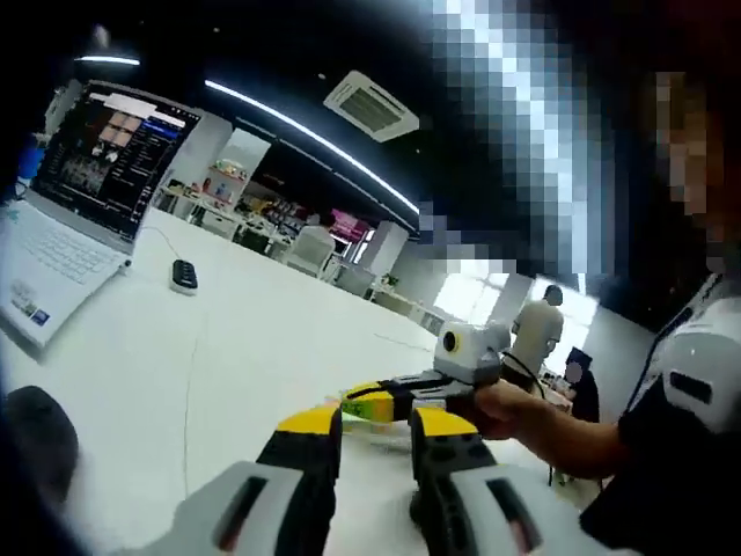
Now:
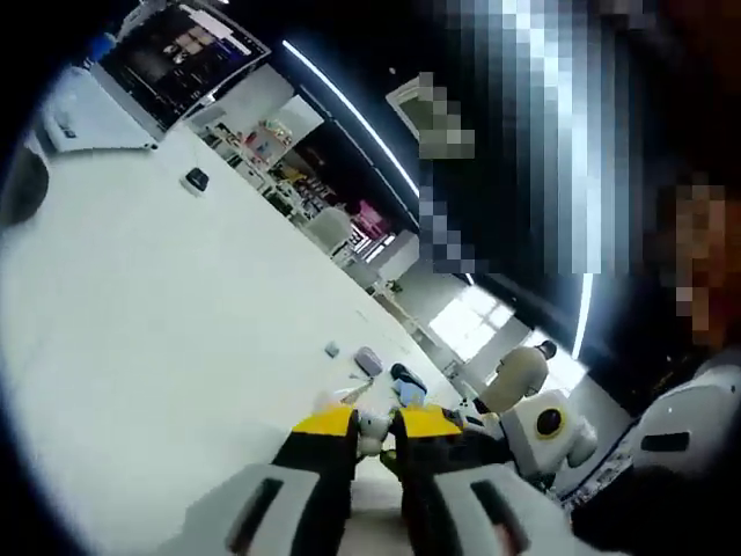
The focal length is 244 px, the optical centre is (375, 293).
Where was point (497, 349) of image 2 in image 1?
[506, 307]
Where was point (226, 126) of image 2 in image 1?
[179, 181]
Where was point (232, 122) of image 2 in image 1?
[183, 175]
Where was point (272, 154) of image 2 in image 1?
[232, 193]
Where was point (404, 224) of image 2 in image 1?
[379, 216]
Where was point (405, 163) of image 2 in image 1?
[363, 159]
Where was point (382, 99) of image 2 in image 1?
[321, 105]
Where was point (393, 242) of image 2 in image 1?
[374, 236]
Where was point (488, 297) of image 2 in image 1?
[482, 261]
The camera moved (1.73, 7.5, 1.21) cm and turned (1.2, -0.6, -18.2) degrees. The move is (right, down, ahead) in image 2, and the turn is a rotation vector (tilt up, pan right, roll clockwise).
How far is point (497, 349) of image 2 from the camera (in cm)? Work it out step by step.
Match in image 1: (506, 307)
Lens distortion: too large to triangulate
Estimated depth ~ 446.1 cm
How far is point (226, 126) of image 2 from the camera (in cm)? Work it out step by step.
Match in image 1: (179, 181)
Lens distortion: too large to triangulate
Estimated depth ~ 326.1 cm
